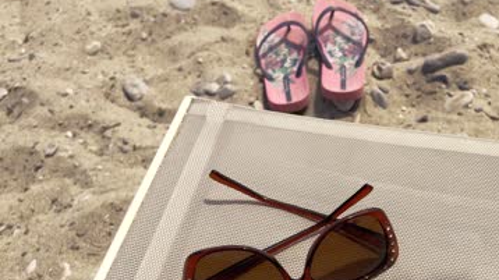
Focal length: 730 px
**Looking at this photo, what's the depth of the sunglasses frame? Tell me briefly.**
About 51.0 centimetres.

